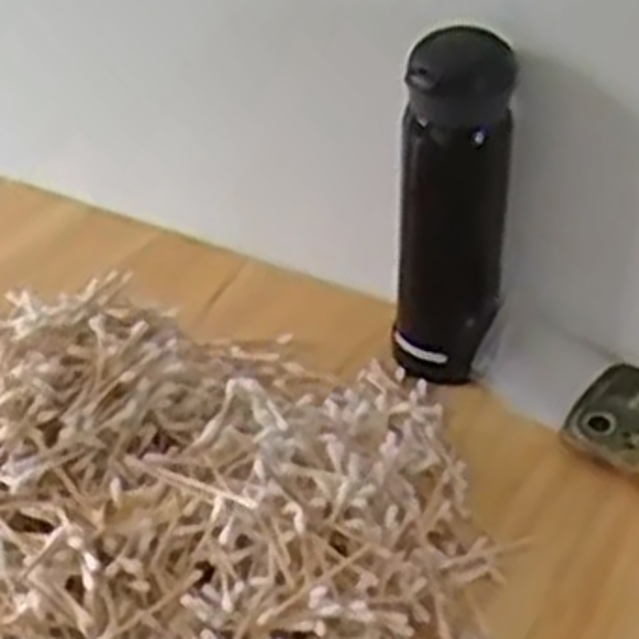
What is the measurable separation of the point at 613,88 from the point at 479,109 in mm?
77

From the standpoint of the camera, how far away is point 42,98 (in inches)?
41.87

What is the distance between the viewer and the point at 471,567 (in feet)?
2.21

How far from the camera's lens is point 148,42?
96.7 cm

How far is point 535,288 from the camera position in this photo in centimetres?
83.2

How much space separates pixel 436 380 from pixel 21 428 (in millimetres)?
290

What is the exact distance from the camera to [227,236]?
3.495 feet

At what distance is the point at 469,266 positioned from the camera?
2.633ft

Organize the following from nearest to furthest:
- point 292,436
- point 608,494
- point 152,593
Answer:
point 152,593 < point 292,436 < point 608,494

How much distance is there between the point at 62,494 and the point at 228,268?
13.81 inches

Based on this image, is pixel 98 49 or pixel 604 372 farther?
pixel 98 49

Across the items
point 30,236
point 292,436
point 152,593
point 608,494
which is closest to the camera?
point 152,593

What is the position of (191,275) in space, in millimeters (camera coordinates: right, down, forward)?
(-93, -32, 945)

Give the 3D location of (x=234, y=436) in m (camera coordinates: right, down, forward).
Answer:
(-0.043, 0.060, 0.659)

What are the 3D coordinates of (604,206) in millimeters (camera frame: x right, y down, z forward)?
(173, -69, 770)

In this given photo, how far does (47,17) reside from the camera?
1.00 meters

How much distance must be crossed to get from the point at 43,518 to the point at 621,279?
39.2 cm

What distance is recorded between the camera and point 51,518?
59.6 cm

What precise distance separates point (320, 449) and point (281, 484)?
1.61 inches

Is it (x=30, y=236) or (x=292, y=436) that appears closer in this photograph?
(x=292, y=436)

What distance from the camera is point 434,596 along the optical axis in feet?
2.11

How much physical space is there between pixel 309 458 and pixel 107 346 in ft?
0.40

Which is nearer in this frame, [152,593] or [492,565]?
[152,593]
